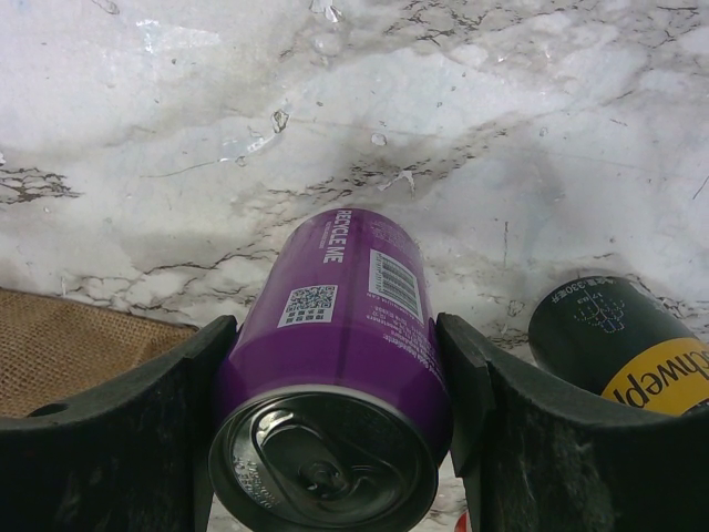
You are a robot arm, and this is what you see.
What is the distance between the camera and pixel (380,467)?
It's about 100 millimeters away.
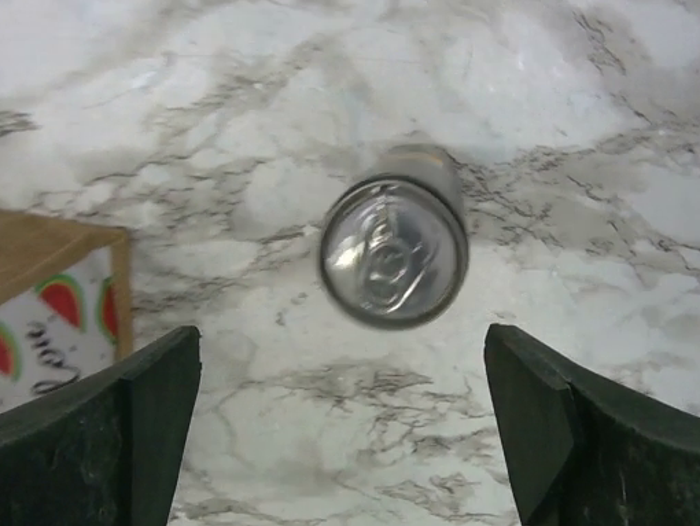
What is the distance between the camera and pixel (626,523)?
It's about 72 millimeters away.
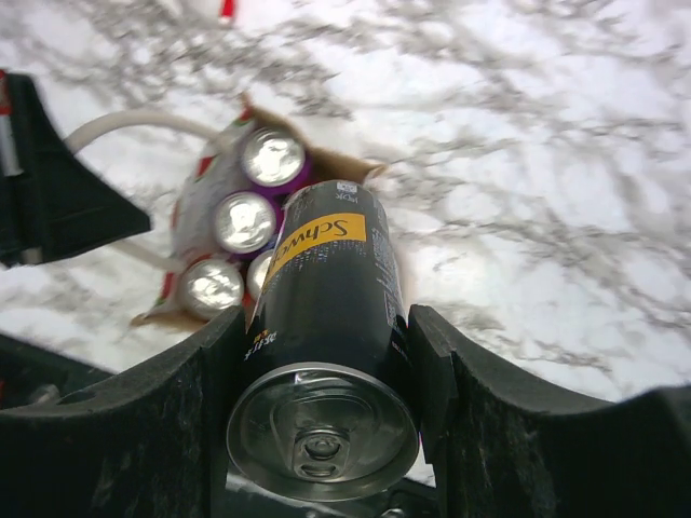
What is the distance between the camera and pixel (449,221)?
It's about 505 millimeters away.
